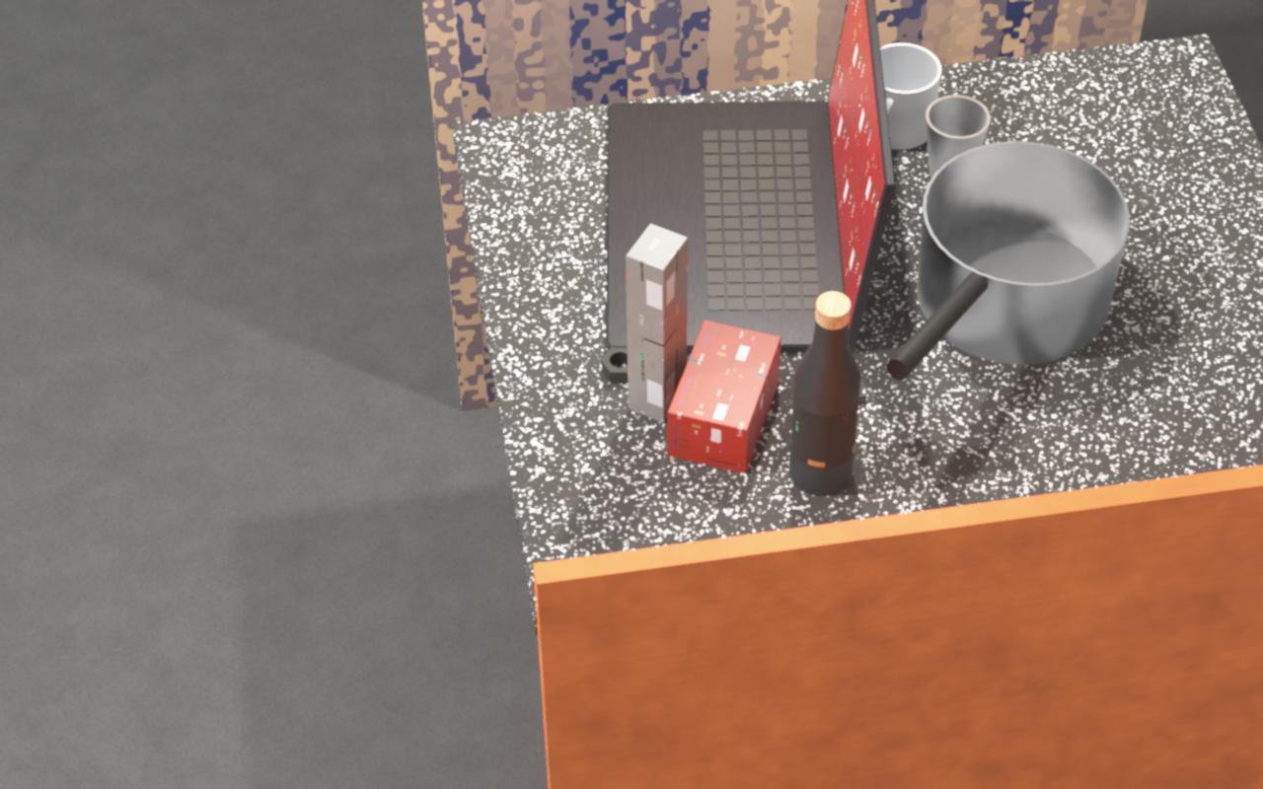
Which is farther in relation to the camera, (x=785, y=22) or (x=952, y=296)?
(x=785, y=22)

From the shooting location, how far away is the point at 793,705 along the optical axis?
2046 millimetres

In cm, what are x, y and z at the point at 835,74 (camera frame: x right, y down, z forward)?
(21.6, -34.0, 256.5)

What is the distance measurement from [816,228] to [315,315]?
43.86 inches

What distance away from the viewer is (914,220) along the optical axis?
98.79 inches

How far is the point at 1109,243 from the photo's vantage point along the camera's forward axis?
7.920ft

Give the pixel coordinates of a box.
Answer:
[656, 320]

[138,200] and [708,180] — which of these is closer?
[708,180]

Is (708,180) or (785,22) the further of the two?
(785,22)

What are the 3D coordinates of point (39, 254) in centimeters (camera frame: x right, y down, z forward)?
(-85.2, -20.1, 348.4)

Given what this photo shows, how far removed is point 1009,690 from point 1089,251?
0.568 metres

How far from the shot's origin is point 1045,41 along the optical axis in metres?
2.944

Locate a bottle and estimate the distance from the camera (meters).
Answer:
[825, 403], 2.170 meters

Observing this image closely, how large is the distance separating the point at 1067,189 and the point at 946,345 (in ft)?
0.683

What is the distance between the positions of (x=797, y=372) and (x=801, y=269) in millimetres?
289

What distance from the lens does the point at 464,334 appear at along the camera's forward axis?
124.66 inches

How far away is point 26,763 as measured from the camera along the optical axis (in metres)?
2.916

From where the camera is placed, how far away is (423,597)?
307.4 centimetres

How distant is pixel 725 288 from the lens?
2431 mm
